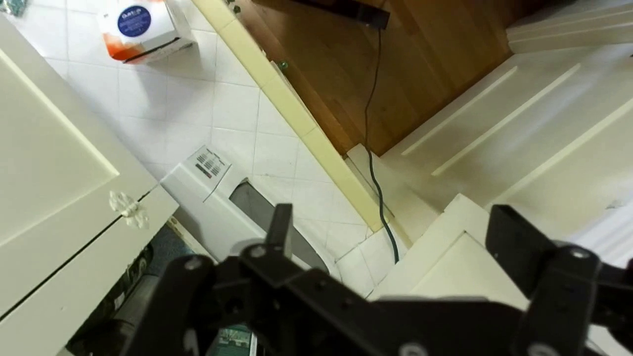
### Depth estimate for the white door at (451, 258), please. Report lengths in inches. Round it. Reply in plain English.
Along the camera's viewing axis, the white door at (451, 258) is 22 in out.

